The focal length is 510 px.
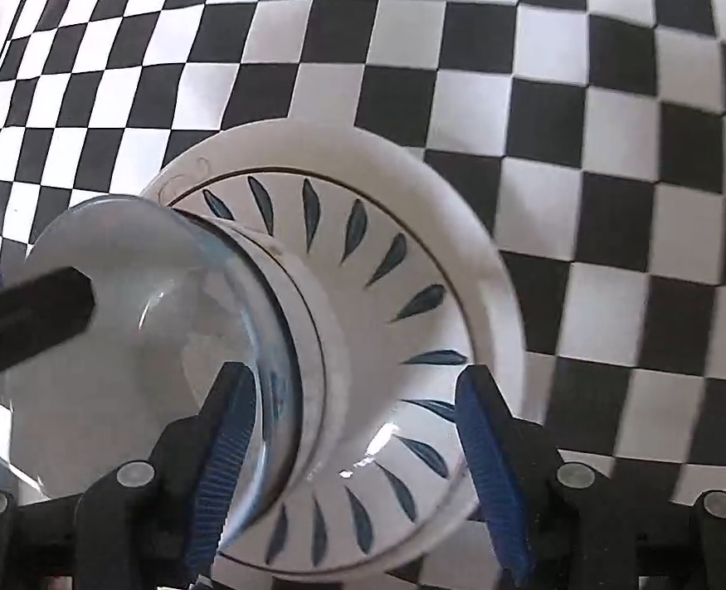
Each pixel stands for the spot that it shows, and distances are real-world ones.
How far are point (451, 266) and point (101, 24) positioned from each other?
0.983 ft

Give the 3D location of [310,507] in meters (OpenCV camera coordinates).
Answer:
(-0.024, 0.100, 0.221)

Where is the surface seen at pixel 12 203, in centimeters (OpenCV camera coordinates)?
(-26.2, -6.2, 30.8)

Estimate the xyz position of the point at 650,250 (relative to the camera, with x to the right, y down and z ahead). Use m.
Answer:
(0.126, -0.017, 0.196)

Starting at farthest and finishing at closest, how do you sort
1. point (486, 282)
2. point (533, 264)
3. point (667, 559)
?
1. point (533, 264)
2. point (486, 282)
3. point (667, 559)

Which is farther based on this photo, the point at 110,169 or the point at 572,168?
the point at 110,169

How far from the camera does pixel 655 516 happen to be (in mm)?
74

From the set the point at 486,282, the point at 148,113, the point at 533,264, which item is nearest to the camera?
the point at 486,282

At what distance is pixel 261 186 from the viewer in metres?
0.200

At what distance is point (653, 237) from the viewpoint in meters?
0.196

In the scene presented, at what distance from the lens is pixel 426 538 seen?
19.2cm

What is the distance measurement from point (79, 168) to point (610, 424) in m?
0.338

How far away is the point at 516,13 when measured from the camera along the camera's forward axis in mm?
208

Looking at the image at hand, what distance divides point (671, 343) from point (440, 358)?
0.107m

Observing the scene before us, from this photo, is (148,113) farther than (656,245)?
Yes

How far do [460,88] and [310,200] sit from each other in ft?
0.299

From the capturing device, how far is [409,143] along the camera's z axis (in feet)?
0.740

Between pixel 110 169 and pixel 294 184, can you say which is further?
pixel 110 169

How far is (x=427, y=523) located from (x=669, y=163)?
18.8 cm

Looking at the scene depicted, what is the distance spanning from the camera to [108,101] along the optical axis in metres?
0.279

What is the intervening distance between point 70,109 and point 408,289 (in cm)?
27.1

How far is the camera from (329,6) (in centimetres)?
23.5

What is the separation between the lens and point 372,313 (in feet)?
0.667
